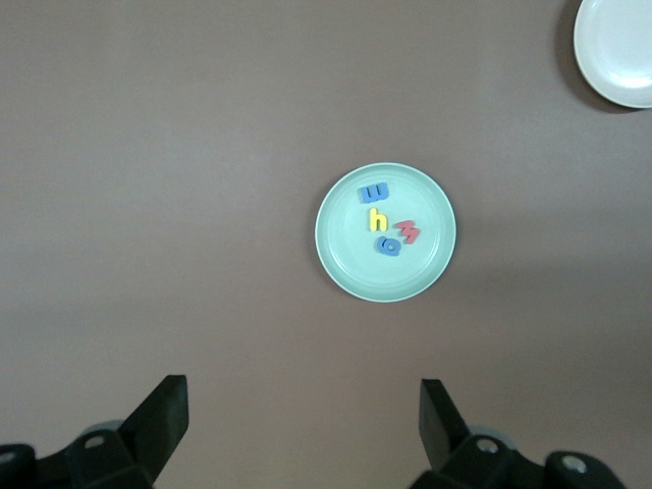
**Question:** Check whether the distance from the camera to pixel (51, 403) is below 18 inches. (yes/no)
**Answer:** No

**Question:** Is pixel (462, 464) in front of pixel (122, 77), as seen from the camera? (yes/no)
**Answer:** Yes

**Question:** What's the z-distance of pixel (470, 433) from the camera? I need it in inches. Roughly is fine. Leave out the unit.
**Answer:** 5

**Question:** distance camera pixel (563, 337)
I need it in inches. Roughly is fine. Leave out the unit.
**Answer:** 24

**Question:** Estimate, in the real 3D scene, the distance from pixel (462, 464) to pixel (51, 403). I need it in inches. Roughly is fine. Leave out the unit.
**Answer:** 30

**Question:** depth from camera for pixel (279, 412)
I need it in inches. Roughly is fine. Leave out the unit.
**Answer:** 25

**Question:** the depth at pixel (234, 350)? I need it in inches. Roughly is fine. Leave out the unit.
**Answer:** 25

